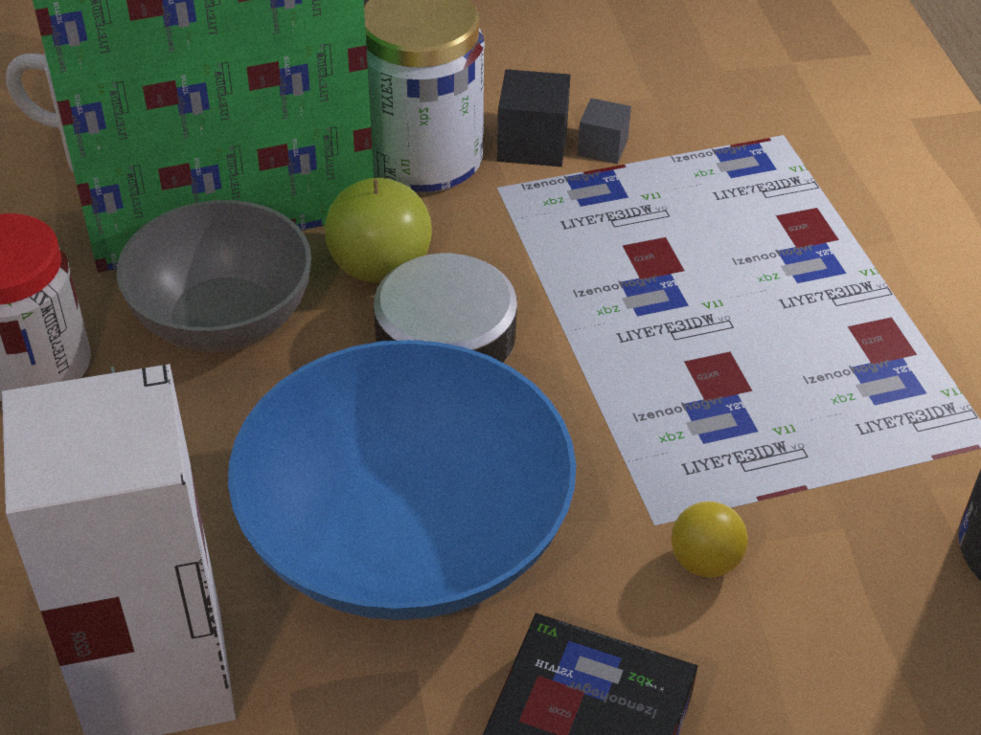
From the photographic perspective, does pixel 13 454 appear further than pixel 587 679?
No

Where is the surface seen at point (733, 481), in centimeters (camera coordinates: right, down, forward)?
(13.6, 6.4, 85.1)

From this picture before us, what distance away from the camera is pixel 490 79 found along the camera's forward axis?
1.108 m

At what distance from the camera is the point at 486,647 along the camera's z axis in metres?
0.774

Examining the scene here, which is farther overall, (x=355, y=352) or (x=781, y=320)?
(x=781, y=320)

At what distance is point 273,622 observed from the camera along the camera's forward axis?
0.783 m

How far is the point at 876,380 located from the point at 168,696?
45.1cm

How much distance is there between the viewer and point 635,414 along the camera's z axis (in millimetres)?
884

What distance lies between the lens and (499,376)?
0.838m

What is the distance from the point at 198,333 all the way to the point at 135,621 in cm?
23.8

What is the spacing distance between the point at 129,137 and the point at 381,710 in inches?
14.74

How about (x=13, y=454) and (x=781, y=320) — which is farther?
(x=781, y=320)

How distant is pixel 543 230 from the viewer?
99.4 centimetres

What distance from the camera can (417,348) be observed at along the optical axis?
0.847 metres

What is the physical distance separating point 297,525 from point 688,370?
0.838ft

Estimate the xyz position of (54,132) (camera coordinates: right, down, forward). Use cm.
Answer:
(-30.4, -16.4, 105.9)

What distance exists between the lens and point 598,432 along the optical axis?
875 millimetres

